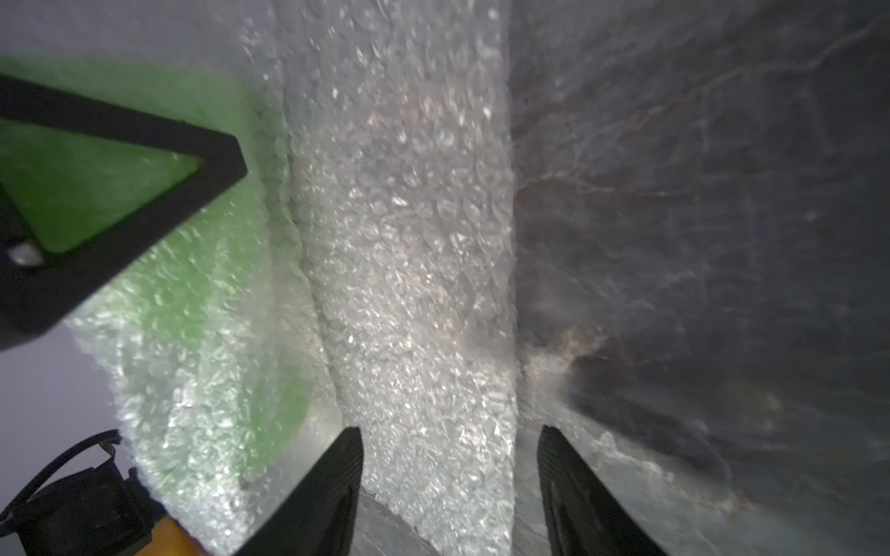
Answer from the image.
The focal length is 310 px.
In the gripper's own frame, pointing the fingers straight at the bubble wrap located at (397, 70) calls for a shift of 2 centimetres left and 10 centimetres up.
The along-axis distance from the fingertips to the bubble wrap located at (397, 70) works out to 6 centimetres.
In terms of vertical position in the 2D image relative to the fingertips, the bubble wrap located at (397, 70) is further up.
